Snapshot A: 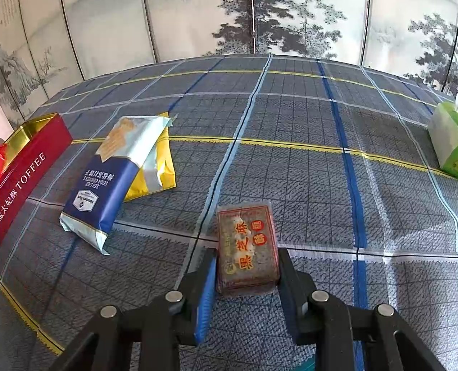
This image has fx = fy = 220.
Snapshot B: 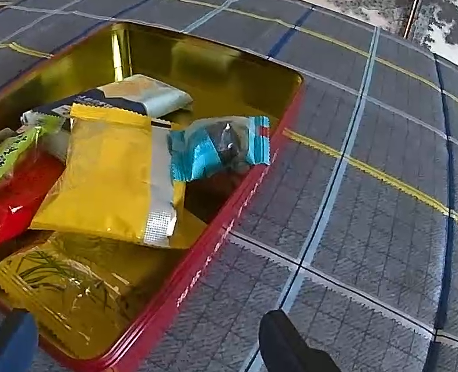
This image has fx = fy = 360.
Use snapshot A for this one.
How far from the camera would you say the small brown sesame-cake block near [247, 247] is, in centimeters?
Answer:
10.9
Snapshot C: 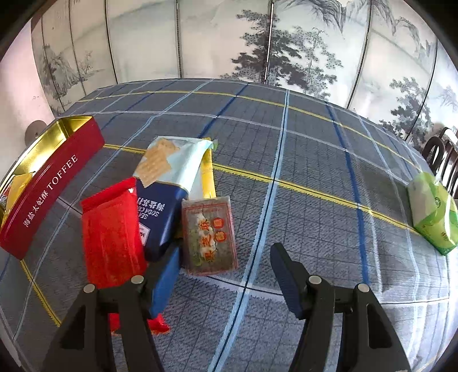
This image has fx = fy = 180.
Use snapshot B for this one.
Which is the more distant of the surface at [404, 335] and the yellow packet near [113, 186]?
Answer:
surface at [404, 335]
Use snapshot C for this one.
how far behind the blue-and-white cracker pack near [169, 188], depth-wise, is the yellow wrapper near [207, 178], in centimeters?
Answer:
2.7
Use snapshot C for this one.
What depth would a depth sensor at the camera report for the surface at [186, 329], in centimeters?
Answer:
9.3
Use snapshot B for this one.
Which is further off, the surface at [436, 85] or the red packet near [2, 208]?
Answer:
surface at [436, 85]
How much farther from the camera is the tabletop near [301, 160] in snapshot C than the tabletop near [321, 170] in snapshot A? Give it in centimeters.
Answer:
2.7
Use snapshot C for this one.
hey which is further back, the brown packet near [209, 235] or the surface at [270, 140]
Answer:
surface at [270, 140]
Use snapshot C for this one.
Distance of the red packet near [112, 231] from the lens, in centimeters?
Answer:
9.9
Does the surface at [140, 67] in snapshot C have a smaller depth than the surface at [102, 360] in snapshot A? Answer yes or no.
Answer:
No.
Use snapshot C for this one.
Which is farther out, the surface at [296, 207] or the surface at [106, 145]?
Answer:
surface at [106, 145]
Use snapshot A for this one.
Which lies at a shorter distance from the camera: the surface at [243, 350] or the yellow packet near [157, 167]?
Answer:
surface at [243, 350]
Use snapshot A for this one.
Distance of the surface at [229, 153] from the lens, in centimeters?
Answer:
19.7
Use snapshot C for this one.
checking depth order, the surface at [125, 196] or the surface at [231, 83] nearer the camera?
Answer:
surface at [125, 196]
